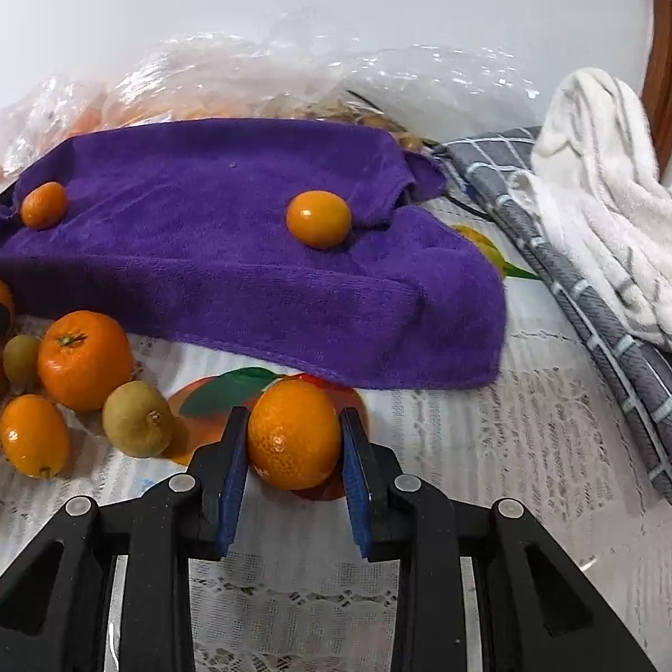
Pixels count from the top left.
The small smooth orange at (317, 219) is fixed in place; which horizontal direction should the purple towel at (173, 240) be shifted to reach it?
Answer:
right
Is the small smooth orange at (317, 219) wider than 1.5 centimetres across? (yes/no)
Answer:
yes
